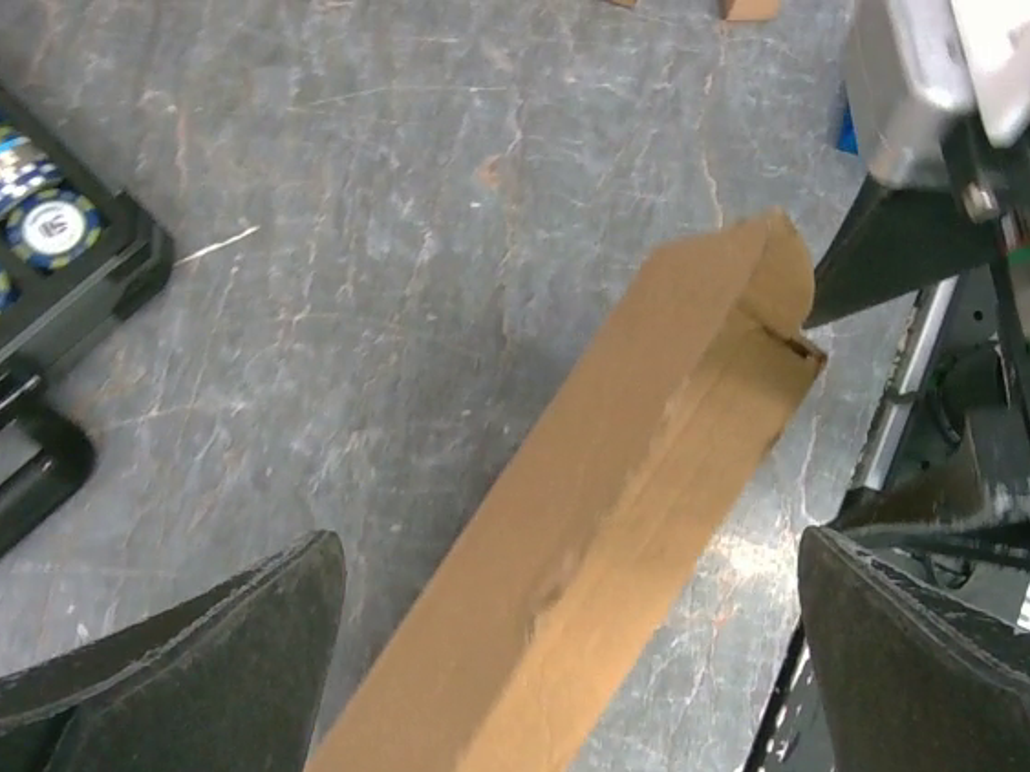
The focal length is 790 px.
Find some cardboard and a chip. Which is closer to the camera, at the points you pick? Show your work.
Cardboard: at (504, 666), depth: about 23.5 cm
Chip: at (55, 220), depth: about 37.9 cm
Depths: 23.5 < 37.9
Closer to the camera: cardboard
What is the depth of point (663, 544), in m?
0.244
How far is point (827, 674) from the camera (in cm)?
12.7
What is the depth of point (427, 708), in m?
0.241
